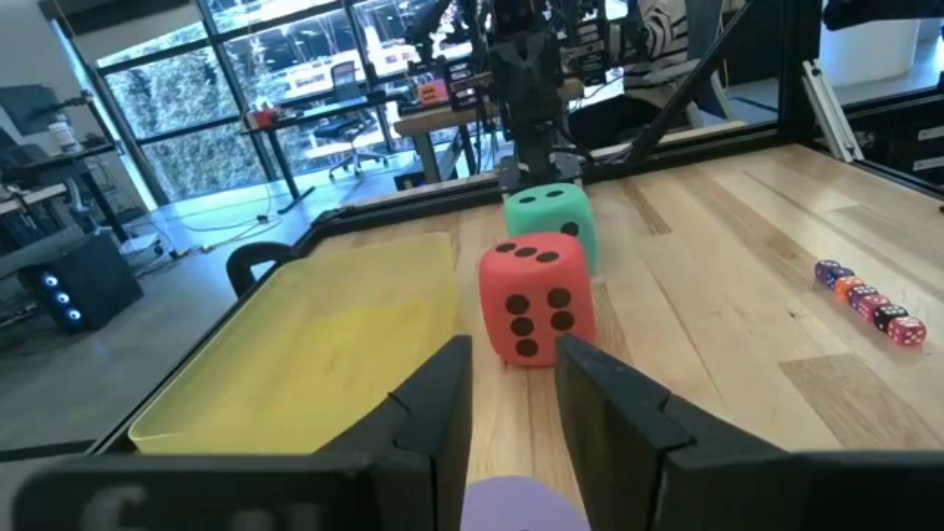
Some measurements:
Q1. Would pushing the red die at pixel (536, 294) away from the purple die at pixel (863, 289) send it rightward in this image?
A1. No

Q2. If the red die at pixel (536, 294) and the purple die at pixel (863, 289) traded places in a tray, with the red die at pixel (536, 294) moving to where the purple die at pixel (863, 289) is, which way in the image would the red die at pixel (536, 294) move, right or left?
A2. Right

